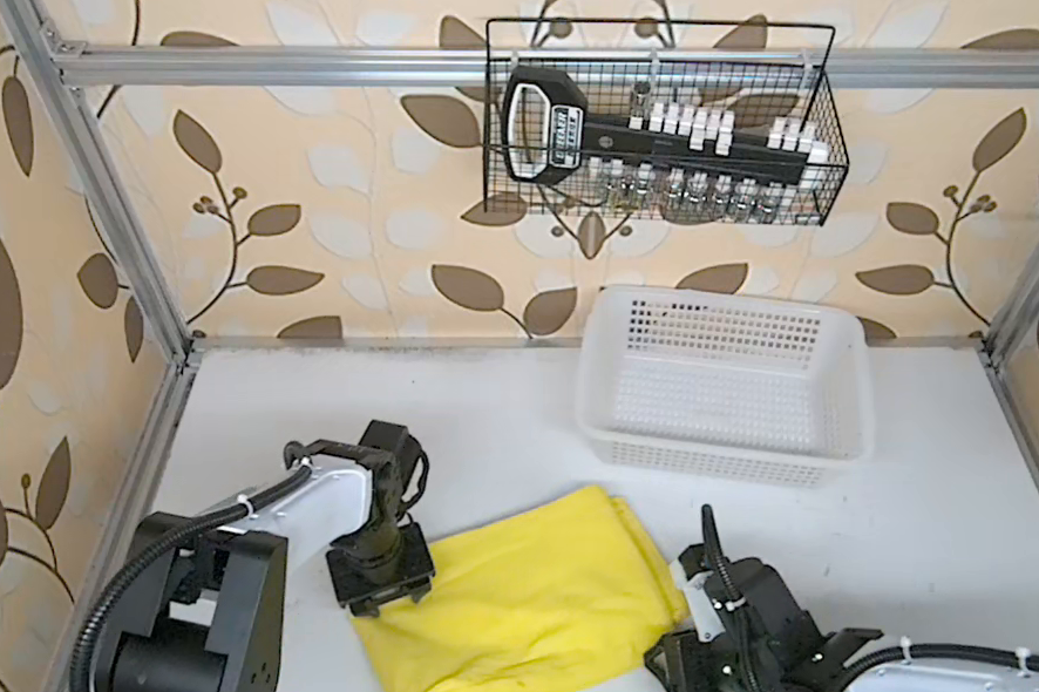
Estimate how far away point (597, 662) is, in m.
0.893
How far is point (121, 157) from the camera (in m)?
1.042
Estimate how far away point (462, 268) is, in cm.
117.9
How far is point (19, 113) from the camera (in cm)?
92.7
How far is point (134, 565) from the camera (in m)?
0.477
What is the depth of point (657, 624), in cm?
92.3
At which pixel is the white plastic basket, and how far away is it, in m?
(699, 381), 1.183 m
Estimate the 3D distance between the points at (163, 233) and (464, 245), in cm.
39.6
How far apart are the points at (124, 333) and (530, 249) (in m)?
0.554
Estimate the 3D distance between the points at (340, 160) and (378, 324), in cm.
26.7
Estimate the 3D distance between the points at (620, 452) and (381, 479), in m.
0.386
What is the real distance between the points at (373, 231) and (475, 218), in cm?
13.6
